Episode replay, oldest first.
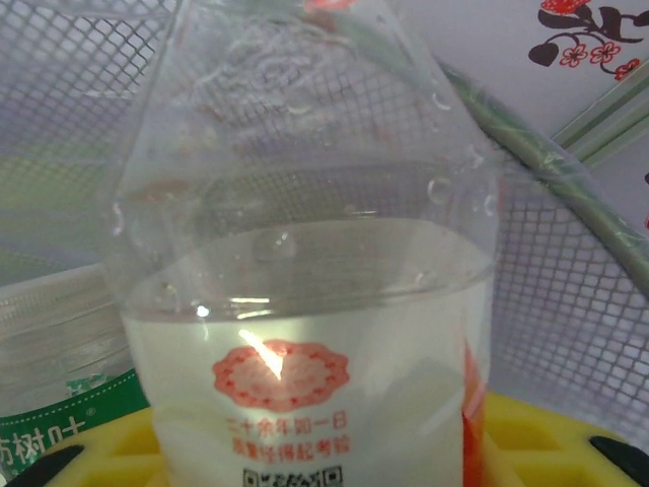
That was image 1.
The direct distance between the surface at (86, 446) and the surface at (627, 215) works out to 40.5 cm.
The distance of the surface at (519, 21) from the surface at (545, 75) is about 6.0 cm.
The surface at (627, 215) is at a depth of 33.4 cm.
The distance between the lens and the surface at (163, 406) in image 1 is 5.7 cm.
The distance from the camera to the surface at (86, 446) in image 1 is 6.4 cm.
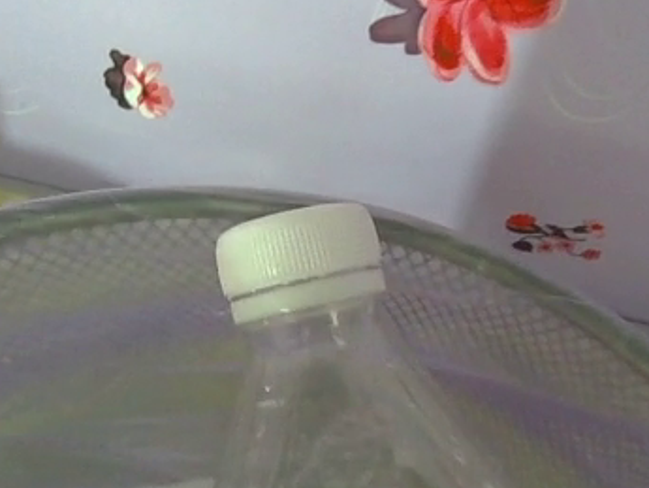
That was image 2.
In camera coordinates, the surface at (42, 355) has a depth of 18.2 cm.
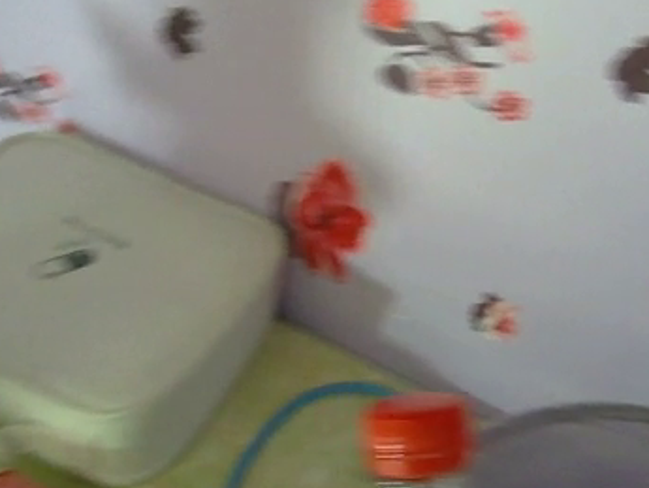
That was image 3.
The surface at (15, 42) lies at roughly 66.2 cm from the camera.
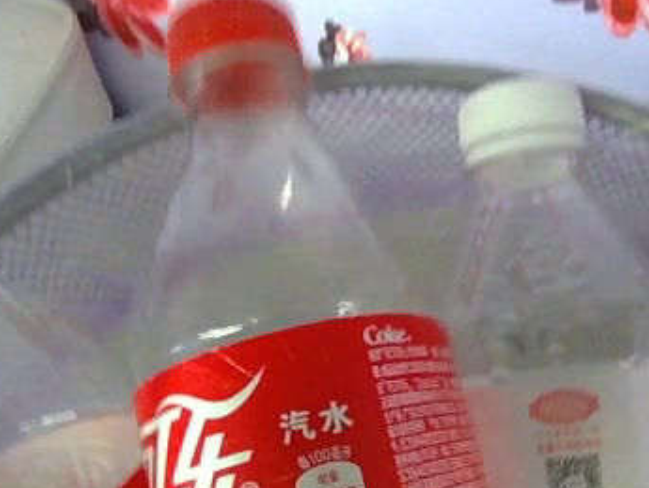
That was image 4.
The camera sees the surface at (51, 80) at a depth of 48.3 cm.
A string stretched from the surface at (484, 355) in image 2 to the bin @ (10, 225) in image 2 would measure 11.0 cm.
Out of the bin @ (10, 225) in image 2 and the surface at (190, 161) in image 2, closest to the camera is the bin @ (10, 225) in image 2.
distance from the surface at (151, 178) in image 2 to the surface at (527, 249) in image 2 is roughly 24.8 cm
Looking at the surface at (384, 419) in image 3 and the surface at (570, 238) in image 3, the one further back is the surface at (570, 238) in image 3.
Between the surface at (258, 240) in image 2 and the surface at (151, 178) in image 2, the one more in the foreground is the surface at (258, 240) in image 2.
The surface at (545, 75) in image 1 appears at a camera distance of 32.6 cm.
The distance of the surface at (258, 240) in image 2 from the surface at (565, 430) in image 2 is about 9.6 cm.
